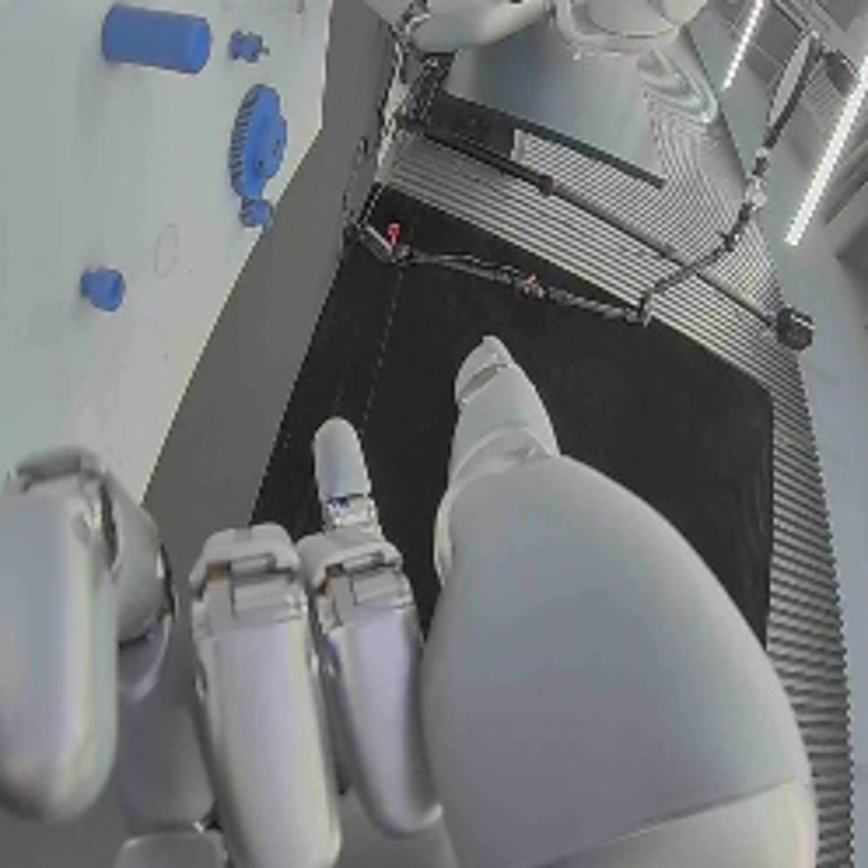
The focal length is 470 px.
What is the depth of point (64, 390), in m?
0.143
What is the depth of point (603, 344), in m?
1.168
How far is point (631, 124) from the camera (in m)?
0.696
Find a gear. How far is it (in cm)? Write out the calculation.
Position in the image: (250, 145)
Edges: (257, 85), (257, 225)
Apparent size = 225 - 85 = 140 px
Real size ≈ 7.7 cm
Distance from the camera = focal length · real size / apparent size = 470 · 7.7 / 140 = 25.9 cm
